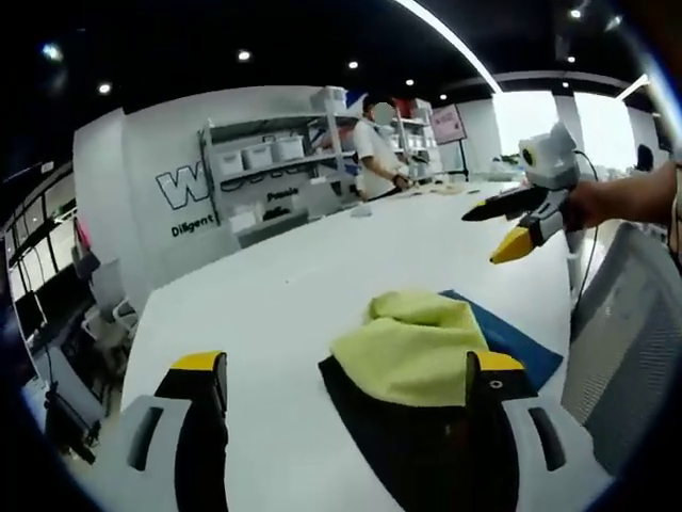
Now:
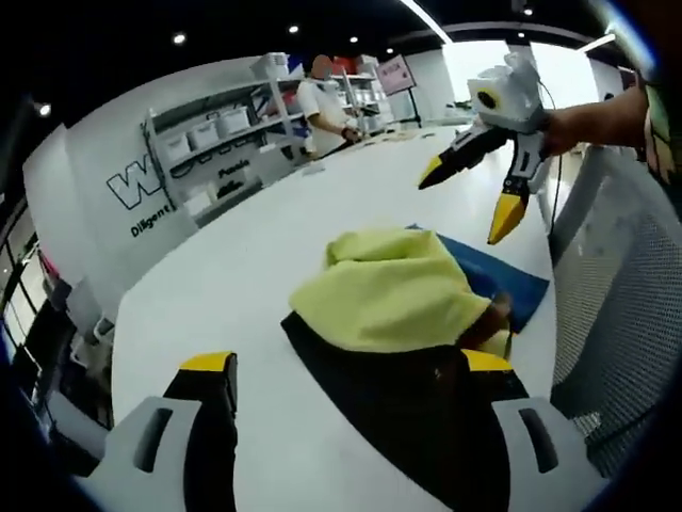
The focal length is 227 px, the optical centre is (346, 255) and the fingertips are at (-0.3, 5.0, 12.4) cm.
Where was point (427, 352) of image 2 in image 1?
[445, 409]
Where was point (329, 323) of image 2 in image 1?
[364, 373]
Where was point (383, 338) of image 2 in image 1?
[409, 393]
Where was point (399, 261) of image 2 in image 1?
[433, 329]
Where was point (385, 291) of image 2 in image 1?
[416, 354]
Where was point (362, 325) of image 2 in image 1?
[393, 380]
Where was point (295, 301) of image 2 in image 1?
[335, 347]
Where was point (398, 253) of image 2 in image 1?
[433, 320]
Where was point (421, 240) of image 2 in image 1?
[456, 310]
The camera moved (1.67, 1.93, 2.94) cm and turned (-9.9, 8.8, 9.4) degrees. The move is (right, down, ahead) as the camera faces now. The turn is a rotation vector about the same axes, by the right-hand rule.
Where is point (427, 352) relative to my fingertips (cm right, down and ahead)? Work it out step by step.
Match in image 1: (445, 409)
Lens distortion: too large to triangulate
Depth by eye ≈ 17.9 cm
Right of the camera ≈ 7.2 cm
Down from the camera ≈ 8.5 cm
From the fingertips = (right, down, depth) − fingertips = (7.2, 8.5, 17.9) − (-0.3, 5.0, 12.4) = (7.5, 3.5, 5.5) cm
Between the fingers? no
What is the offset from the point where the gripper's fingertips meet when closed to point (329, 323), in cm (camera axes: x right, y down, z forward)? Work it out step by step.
Match in image 1: (364, 373)
Lens distortion: too large to triangulate
Depth by eye ≈ 20.8 cm
Right of the camera ≈ -1.5 cm
Down from the camera ≈ 6.4 cm
From the fingertips = (right, down, depth) − fingertips = (-1.5, 6.4, 20.8) − (-0.3, 5.0, 12.4) = (-1.2, 1.4, 8.4) cm
Between the fingers? no
